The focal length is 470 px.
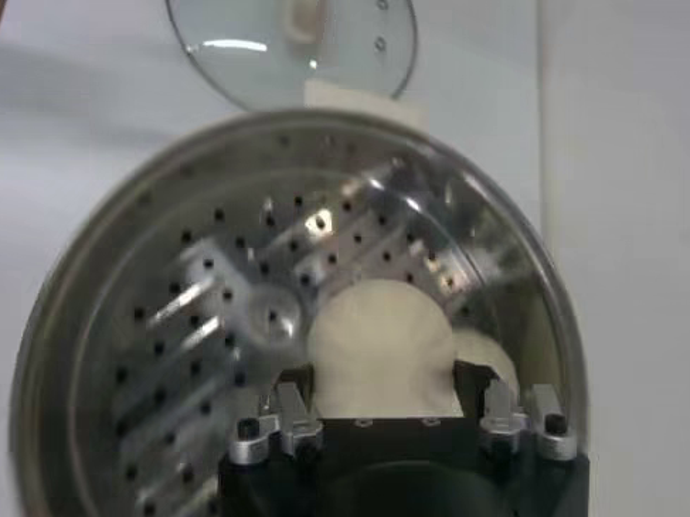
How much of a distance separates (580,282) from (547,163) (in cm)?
16.6

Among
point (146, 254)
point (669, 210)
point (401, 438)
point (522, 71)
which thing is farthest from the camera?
point (522, 71)

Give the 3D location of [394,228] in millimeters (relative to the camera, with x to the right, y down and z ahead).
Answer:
(37, -22, 345)

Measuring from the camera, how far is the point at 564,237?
54.6cm

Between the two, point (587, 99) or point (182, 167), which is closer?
point (182, 167)

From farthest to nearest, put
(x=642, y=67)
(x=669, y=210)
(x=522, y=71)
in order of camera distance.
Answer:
(x=522, y=71) > (x=642, y=67) > (x=669, y=210)

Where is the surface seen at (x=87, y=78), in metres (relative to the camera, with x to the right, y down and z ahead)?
(-0.246, -0.172, 0.457)

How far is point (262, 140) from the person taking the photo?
0.893 ft

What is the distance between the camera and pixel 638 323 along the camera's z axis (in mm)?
437

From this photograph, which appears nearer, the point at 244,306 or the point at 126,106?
the point at 244,306

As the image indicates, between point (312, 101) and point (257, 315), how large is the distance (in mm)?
142

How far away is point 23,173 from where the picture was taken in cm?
42.1

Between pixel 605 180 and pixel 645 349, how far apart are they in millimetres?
187

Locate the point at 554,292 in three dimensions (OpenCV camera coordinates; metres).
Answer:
(0.137, 0.022, 0.298)

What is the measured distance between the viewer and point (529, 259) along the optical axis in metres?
0.301

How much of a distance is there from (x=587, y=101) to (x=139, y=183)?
1.703 feet

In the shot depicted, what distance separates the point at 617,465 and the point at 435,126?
1.326ft

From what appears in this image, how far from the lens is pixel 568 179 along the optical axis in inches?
21.80

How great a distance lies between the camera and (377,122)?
28.1 cm

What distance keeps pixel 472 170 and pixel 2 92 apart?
0.425 m

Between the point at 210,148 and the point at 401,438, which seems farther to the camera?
the point at 210,148

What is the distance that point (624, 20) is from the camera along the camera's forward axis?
50.9cm

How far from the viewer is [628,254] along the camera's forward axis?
45.9 cm
